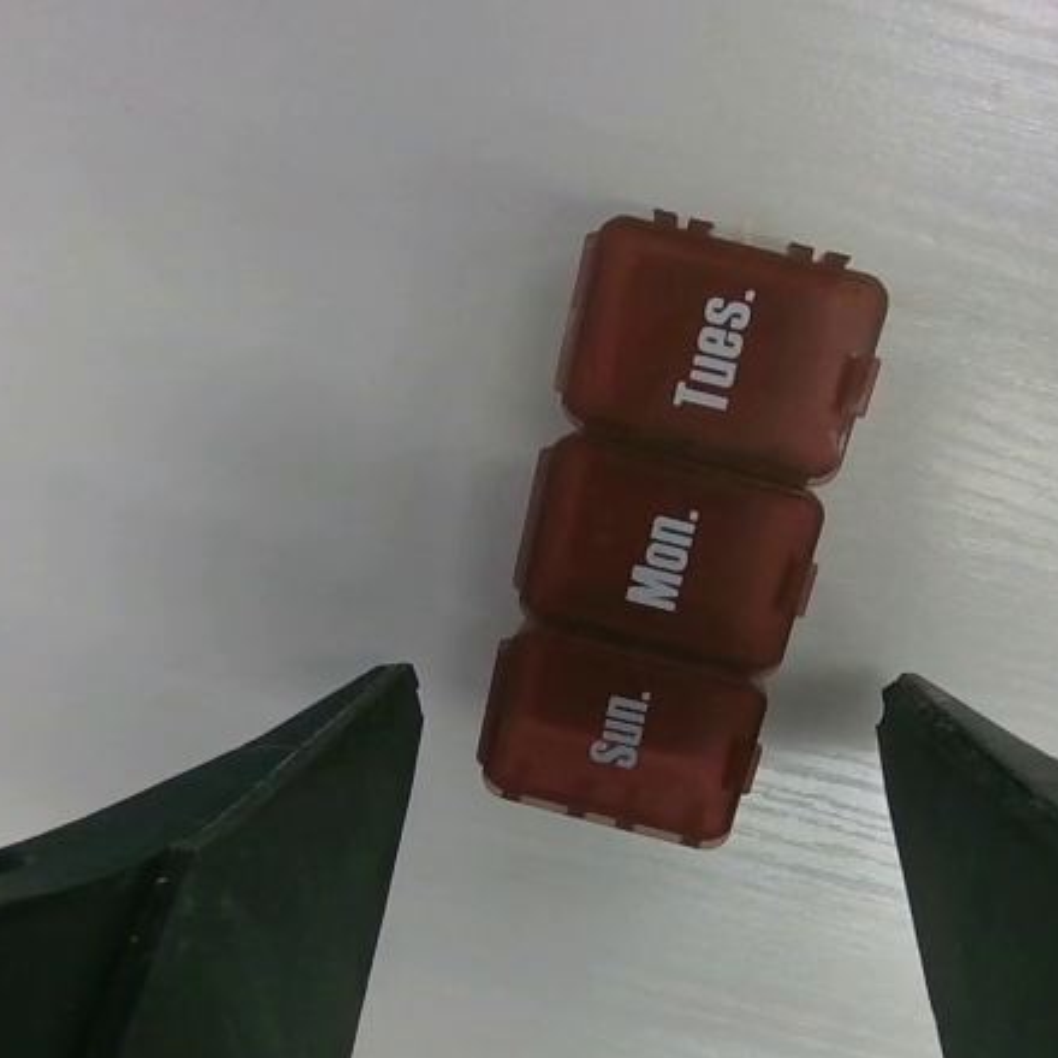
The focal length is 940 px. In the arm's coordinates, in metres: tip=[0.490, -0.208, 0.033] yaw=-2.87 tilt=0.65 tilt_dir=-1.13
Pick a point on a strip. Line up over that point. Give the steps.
Strip: pixel (674, 554)
Spot straight below the gripper: (643, 699)
Offset right in the image ≈ 0.007 m
Offset up in the image ≈ 0.026 m
Image right, in the arm's axes = (cos(yaw), sin(yaw)) = (cos(-2.87), sin(-2.87)) = (-0.963, -0.268)
Image up, in the arm's axes = (-sin(yaw), cos(yaw)) = (0.268, -0.963)
Move = offset right × image right + offset up × image up = 0.007 × (-0.963, -0.268) + 0.026 × (0.268, -0.963) = (0.000, -0.027) m
Target = tip + move = (0.490, -0.208) + (0.000, -0.027) = (0.490, -0.235) m
Length of the move = √(0.000² + (-0.027)²) = 0.027 m
Lined up before the move (within 0.02 m)? 0.027 ≥ 0.02, so no
